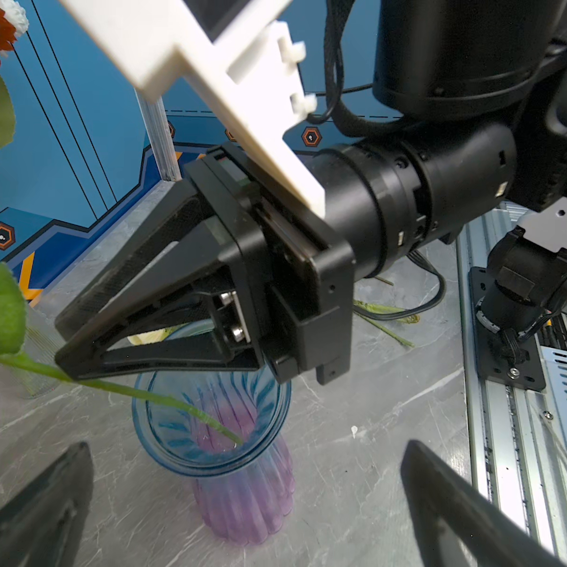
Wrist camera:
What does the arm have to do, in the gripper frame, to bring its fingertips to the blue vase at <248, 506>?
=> 0.3 centimeters to the right, 19.3 centimeters down, 9.7 centimeters forward
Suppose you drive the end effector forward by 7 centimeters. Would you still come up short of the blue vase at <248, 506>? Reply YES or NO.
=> YES
